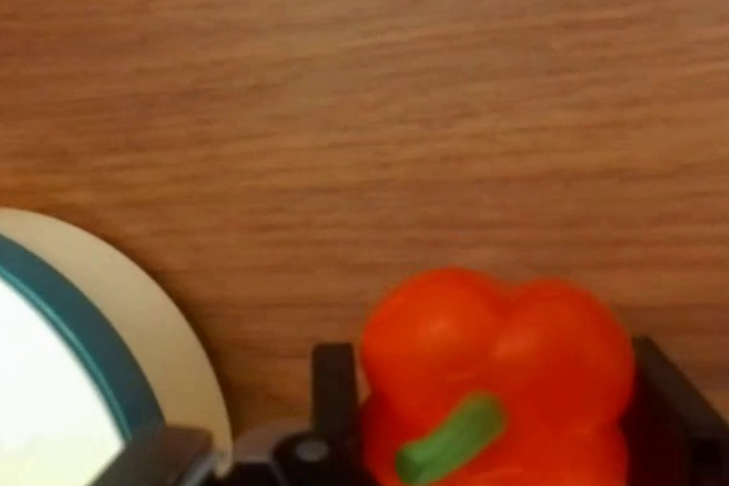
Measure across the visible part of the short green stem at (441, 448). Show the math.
Real size ≈ 2.0 cm
Edges: (400, 479), (500, 406)
Size in the image = √((500 − 400)² + (479 − 406)²) = 124 px
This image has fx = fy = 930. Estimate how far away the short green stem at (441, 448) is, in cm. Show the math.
Depth = focal length × real size ÷ size in the image = 930 × 2.0 ÷ 124 = 15.0 cm
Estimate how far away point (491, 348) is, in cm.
15.7
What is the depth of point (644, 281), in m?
0.210
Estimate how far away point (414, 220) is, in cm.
21.9
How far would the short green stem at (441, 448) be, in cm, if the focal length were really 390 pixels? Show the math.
Depth = focal length × real size ÷ size in the image = 390 × 2.0 ÷ 124 = 6.3 cm
